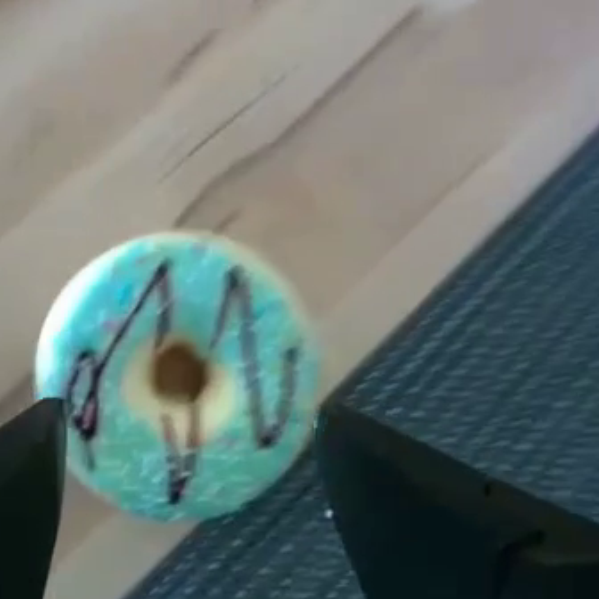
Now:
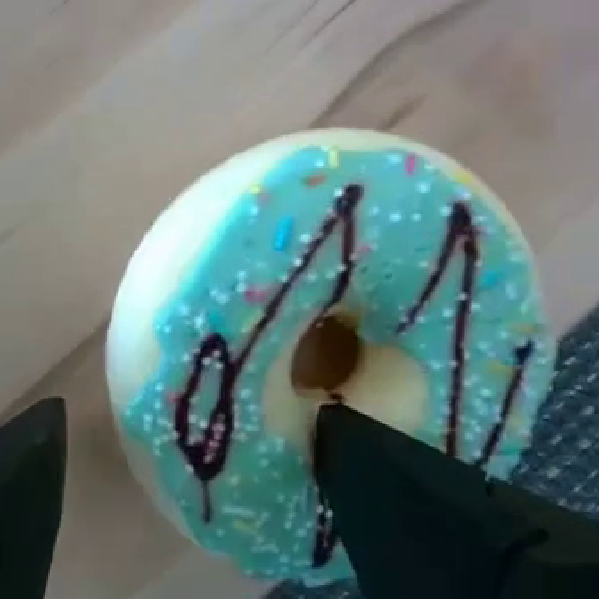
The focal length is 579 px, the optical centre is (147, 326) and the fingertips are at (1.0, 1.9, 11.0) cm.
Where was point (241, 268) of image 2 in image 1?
[101, 310]
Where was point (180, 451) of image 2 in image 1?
[71, 422]
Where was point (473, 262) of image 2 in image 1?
[246, 301]
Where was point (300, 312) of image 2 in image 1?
[140, 336]
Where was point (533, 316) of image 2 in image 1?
[295, 332]
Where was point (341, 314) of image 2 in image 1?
[178, 341]
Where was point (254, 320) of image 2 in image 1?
[109, 341]
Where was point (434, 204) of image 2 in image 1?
[213, 270]
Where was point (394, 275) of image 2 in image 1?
[198, 312]
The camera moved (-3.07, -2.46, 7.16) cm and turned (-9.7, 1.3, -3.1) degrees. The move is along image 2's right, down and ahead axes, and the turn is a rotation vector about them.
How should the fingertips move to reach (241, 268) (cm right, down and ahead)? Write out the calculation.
In image 1: (101, 310)
Lens distortion: small
With the camera's turn undone = (101, 310) rotated by (9.7, -1.3, 3.1) degrees = (90, 207)
Parallax in x = 90 - 241 = -151 px
Pixels from centre = 90 - 147 = -57 px
Depth = (focal length * move right - pixels from centre * move ahead) / parallax = (579 * (-3.07) - (-57) * 7.16) / (-151) = (-1777.53 - (-408.12)) / (-151) = -1369.41 / (-151) = 9.1 cm
Right of the camera = (x - centre x) * depth / focal length = (241 - 147) * 9.1 / 579 = 1.5 cm
Down from the camera = (y - centre y) * depth / focal length = (268 - 326) * 9.1 / 579 = -0.9 cm
From the fingertips = (right, down, depth) - fingertips = (1.5, -0.9, 9.1) - (1.0, 1.9, 11.0) = (0.5, -2.8, -1.9) cm
Between the fingers? no
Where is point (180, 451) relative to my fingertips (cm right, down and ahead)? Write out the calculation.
In image 1: (71, 422)
Lens distortion: small
With the camera's turn undone = (71, 422) rotated by (9.7, -1.3, 3.1) degrees = (56, 319)
Parallax in y = 319 - 451 = -132 px
Pixels from centre = 319 - 326 = -7 px
Depth = (focal length * move down - pixels from centre * move ahead) / parallax = (579 * (-2.46) - (-7) * 7.16) / (-132) = (-1424.34 - (-50.12)) / (-132) = -1374.22 / (-132) = 10.4 cm
Right of the camera = (x - centre x) * depth / focal length = (180 - 147) * 10.4 / 579 = 0.6 cm
Down from the camera = (y - centre y) * depth / focal length = (451 - 326) * 10.4 / 579 = 2.2 cm
From the fingertips = (right, down, depth) - fingertips = (0.6, 2.2, 10.4) - (1.0, 1.9, 11.0) = (-0.4, 0.3, -0.6) cm
Between the fingers? yes
